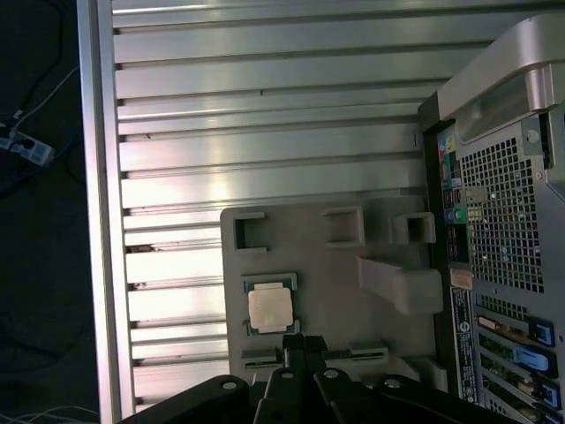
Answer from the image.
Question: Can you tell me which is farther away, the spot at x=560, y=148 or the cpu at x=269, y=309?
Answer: The cpu at x=269, y=309

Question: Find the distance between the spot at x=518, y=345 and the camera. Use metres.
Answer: 0.256 m

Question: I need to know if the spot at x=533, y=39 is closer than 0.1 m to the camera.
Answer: No

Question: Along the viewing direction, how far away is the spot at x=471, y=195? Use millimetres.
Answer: 309 mm

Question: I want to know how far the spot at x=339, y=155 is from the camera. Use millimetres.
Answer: 378 mm

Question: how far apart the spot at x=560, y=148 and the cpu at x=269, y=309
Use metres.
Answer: 0.267 m

